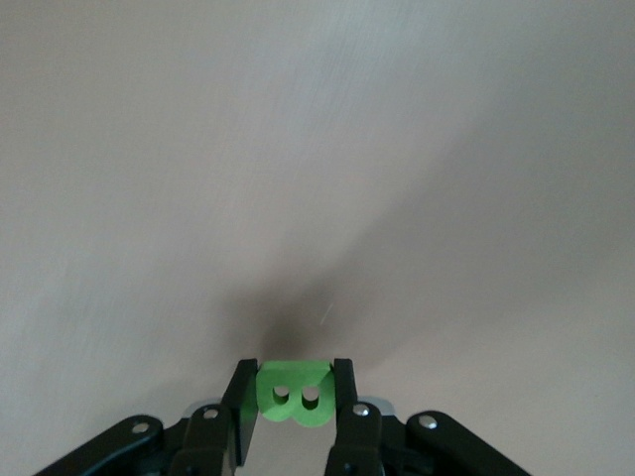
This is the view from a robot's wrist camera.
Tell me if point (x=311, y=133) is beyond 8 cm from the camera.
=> yep
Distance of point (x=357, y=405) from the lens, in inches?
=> About 4.6 in from the camera.
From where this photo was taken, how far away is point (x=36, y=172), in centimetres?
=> The depth is 15.2 cm.
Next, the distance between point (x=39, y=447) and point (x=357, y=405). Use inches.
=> I get 5.8 in.
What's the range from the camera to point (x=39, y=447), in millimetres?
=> That's 165 mm.
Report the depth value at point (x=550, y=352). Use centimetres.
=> 18.6 cm or so.
